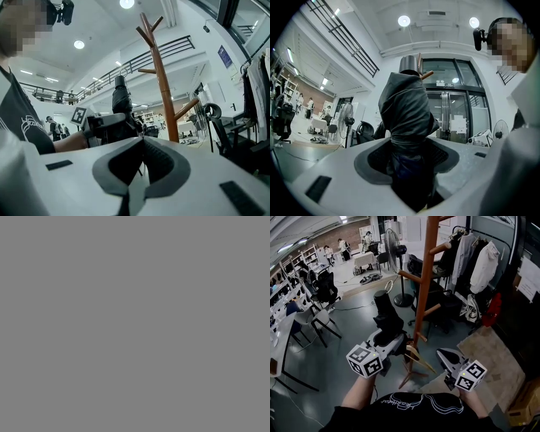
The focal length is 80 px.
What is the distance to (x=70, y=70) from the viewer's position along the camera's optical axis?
490.3 cm

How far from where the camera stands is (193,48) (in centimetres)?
189.2

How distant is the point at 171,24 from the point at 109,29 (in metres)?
3.02

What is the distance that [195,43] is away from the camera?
180.3cm

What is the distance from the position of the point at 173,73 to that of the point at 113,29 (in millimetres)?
3734

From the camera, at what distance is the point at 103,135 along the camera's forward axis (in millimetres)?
244

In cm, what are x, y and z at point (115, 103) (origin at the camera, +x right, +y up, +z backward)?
(-6.0, 1.4, -25.0)

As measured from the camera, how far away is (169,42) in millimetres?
2294

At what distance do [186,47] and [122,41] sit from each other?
10.423 feet

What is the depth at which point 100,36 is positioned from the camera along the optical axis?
3.17 metres

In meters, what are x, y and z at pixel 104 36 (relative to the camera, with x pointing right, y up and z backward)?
(-1.736, 3.678, -3.250)

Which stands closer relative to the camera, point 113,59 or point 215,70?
point 215,70

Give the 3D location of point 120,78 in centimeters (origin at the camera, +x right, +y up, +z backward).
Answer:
(-5.8, 11.0, -29.4)

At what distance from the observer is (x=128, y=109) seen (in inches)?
9.83

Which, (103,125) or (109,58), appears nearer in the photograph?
(103,125)

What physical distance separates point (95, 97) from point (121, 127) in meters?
4.13

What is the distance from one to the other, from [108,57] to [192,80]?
16.302ft

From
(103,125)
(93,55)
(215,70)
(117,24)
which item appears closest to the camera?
(103,125)

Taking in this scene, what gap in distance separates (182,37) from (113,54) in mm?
3633

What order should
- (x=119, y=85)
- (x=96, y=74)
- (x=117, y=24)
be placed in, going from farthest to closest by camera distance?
1. (x=96, y=74)
2. (x=117, y=24)
3. (x=119, y=85)

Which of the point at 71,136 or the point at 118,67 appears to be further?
the point at 118,67

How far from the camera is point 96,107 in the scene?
4.58 meters

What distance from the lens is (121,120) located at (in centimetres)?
22.4
